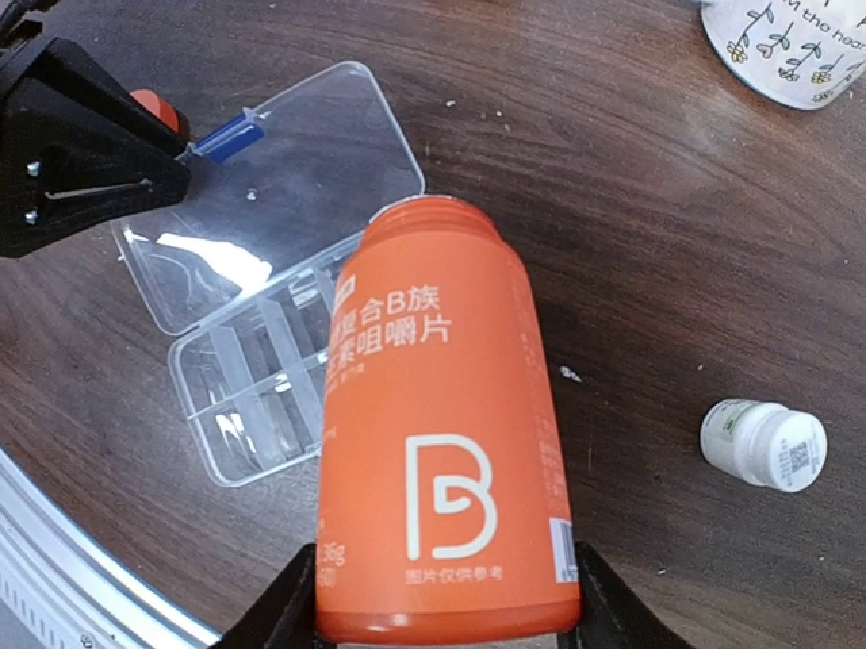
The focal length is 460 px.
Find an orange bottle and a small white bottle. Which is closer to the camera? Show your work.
Orange bottle: at (447, 548), depth ≈ 6.4 cm
Small white bottle: at (762, 442), depth ≈ 11.5 cm
Comparison: 6.4 < 11.5
Closer: orange bottle
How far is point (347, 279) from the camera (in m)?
0.106
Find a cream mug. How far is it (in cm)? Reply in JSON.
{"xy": [799, 50], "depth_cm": 12.6}
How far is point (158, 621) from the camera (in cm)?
17.6
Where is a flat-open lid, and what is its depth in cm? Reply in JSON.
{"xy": [295, 176], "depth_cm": 18.9}
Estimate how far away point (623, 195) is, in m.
0.172
